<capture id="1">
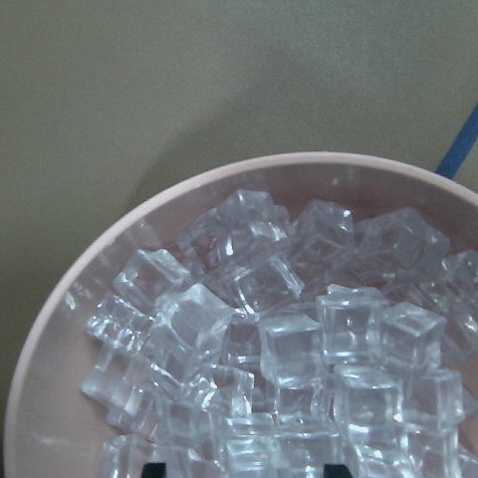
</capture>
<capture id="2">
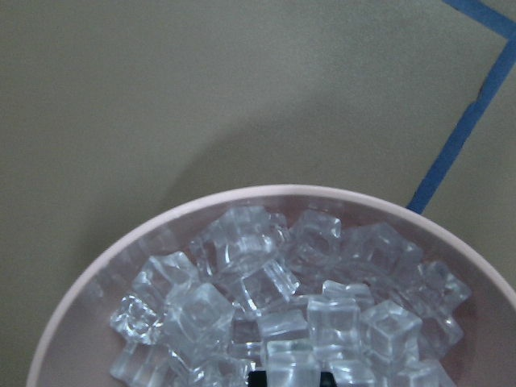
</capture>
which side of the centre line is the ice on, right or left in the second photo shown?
Left.

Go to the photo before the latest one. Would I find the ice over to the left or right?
Left.

